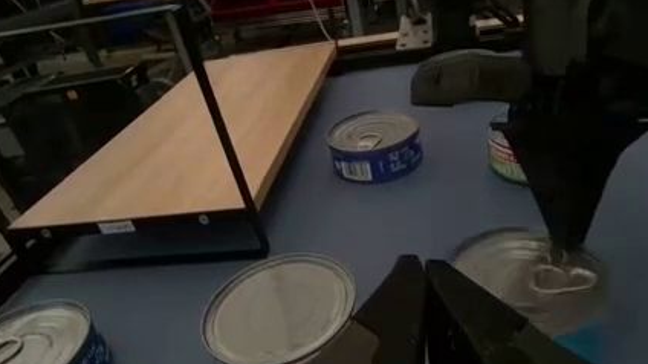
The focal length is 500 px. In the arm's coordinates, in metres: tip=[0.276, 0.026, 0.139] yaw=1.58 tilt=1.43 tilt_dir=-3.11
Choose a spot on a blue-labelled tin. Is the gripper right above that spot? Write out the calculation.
Blue-labelled tin: pixel (37, 352)
Going straight down, the gripper lands: below the picture
Error right in the picture ~ -0.223 m
Error up in the picture ~ 0.111 m
Picture right, in the arm's axes = (cos(yaw), sin(yaw)) = (cos(1.58), sin(1.58)) = (-0.009, 1.000)
Picture up, in the arm's axes = (-sin(yaw), cos(yaw)) = (-1.000, -0.009)
Move = error right * picture right + error up * picture up = -0.223 * (-0.009, 1.000) + 0.111 * (-1.000, -0.009) = (-0.109, -0.224) m
New position = tip + move = (0.276, 0.026) + (-0.109, -0.224) = (0.167, -0.198) m
Length of the move = sqrt((-0.109)**2 + (-0.224)**2) = 0.249 m
Lined up (within 0.02 m)? 0.249 >= 0.02, so no
